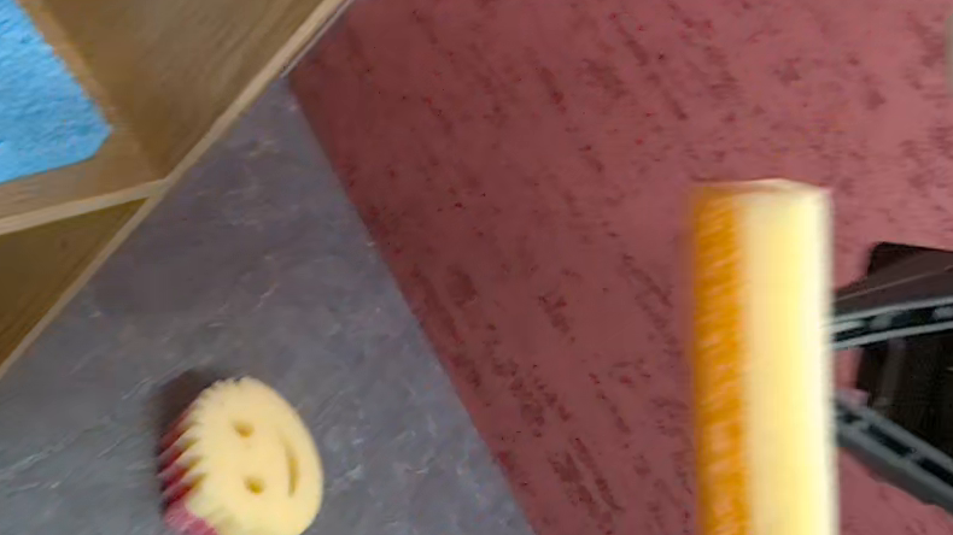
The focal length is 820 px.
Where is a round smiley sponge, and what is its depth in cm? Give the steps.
Pixel: (240, 471)
Endpoints: (180, 416), (299, 534)
Span in the image = √((299 − 180)² + (534 − 416)²) = 168 px
True span ≈ 9.6 cm
Depth = focal length × true span / span in the image = 820 × 9.6 / 168 = 46.9 cm
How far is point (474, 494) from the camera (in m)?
0.718
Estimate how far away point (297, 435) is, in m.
0.532
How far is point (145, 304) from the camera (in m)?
0.556
